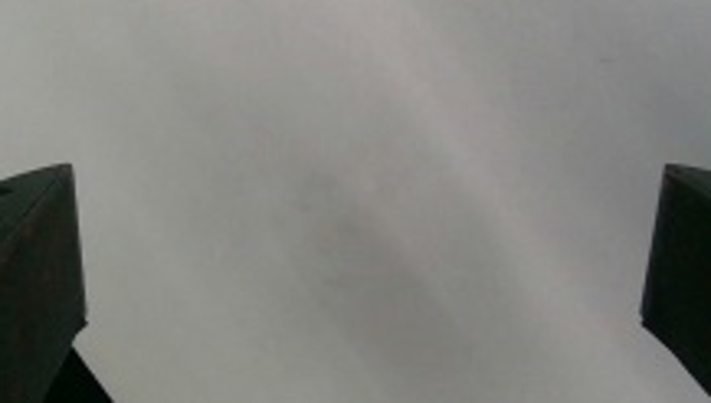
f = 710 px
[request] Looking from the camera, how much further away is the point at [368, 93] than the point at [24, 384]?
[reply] 8.7 centimetres
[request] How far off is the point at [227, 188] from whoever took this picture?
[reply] 16.9 centimetres
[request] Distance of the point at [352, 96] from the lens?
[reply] 16.6 centimetres
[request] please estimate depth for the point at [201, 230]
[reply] 17.0 centimetres
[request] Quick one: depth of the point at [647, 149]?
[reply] 16.8 centimetres
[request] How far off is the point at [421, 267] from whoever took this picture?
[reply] 17.1 centimetres
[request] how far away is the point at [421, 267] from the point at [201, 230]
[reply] 5.3 centimetres
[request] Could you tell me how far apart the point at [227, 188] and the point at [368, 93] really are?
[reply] 4.0 centimetres
